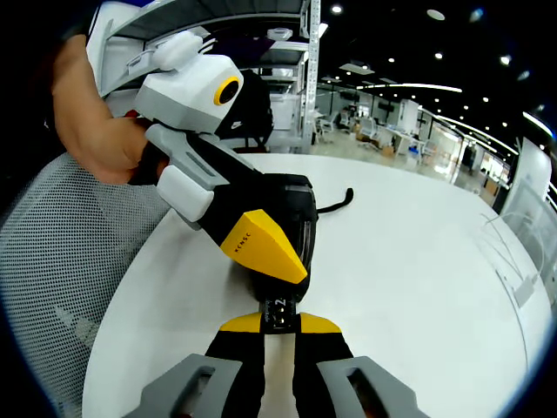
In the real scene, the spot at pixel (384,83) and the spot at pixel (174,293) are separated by 6.115 m, point to point.
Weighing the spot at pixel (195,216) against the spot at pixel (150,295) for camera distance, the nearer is the spot at pixel (195,216).
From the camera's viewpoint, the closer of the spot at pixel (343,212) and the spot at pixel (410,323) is the spot at pixel (410,323).
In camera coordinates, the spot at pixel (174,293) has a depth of 0.137 m.
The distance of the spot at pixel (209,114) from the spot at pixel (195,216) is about 0.086 m.
